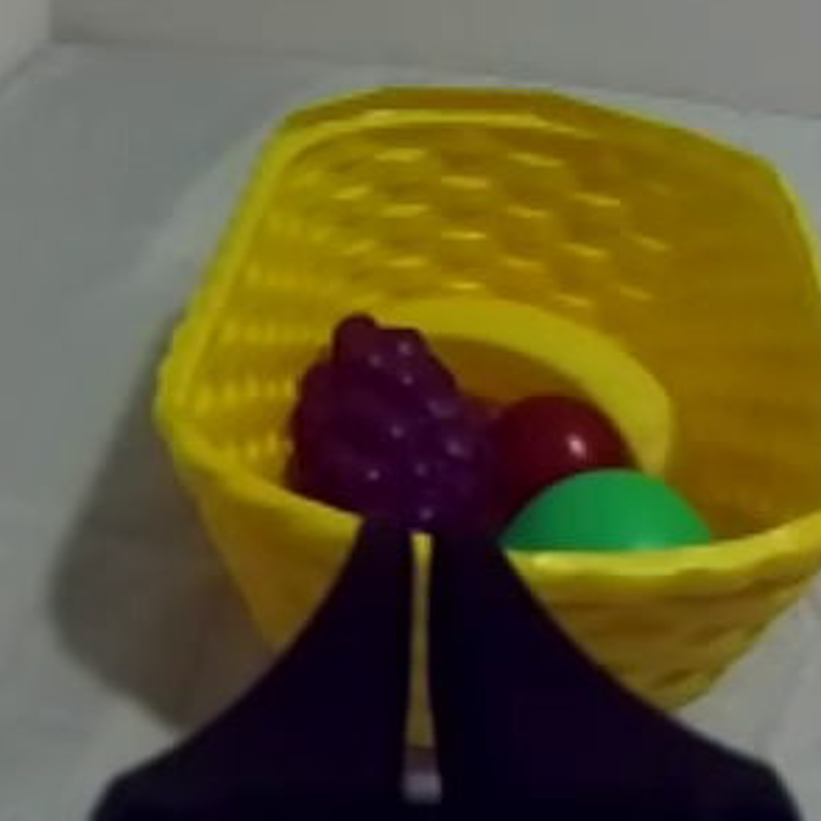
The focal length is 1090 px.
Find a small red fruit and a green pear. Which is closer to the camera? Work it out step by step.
Small red fruit: pixel (557, 442), depth ~ 35.0 cm
Green pear: pixel (604, 515), depth ~ 29.9 cm
Depths: 29.9 < 35.0
Closer: green pear
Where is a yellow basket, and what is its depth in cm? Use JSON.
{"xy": [294, 261], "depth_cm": 40.3}
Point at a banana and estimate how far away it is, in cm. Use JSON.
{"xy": [562, 353], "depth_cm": 41.0}
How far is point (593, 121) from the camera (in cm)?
41.4
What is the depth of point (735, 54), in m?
0.680
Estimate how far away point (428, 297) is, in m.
0.447
